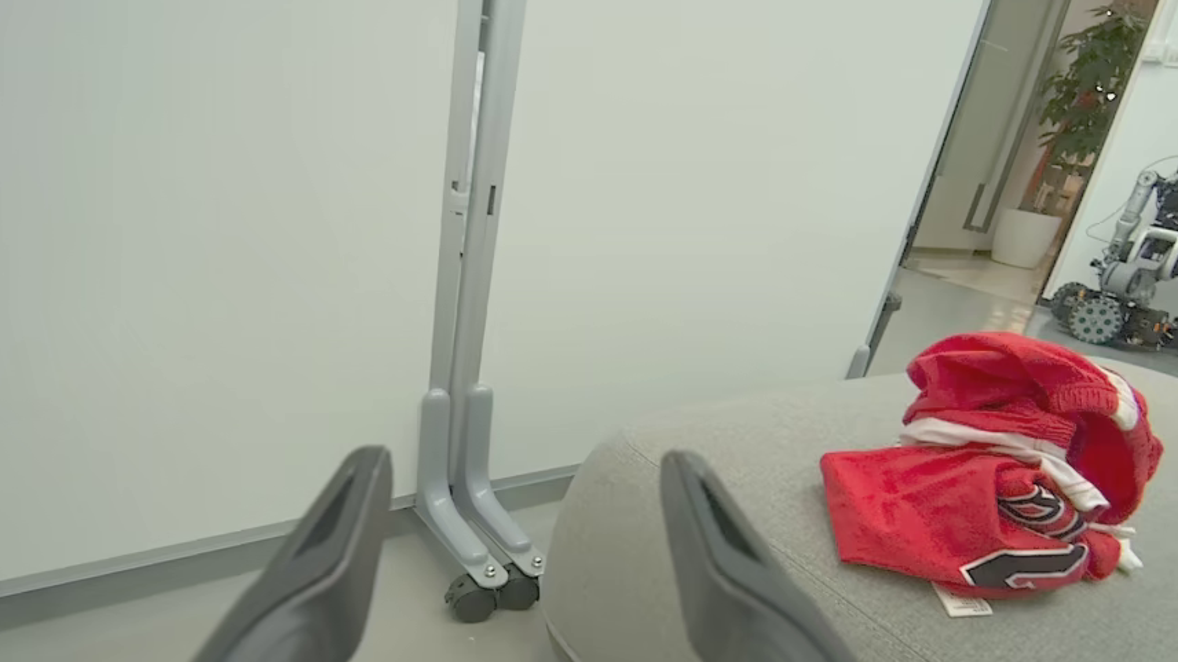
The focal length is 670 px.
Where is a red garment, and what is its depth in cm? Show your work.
Location: (973, 507)
Opposite edges: (962, 591), (1018, 334)
Apparent span = sqrt((1018 - 962)^2 + (591 - 334)^2) = 263 px
Real span ≈ 16.6 cm
Distance from the camera = focal length * real span / apparent span = 670 * 16.6 / 263 = 42.3 cm
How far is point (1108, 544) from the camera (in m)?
0.416
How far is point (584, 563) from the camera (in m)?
0.621
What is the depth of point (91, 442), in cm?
68.2
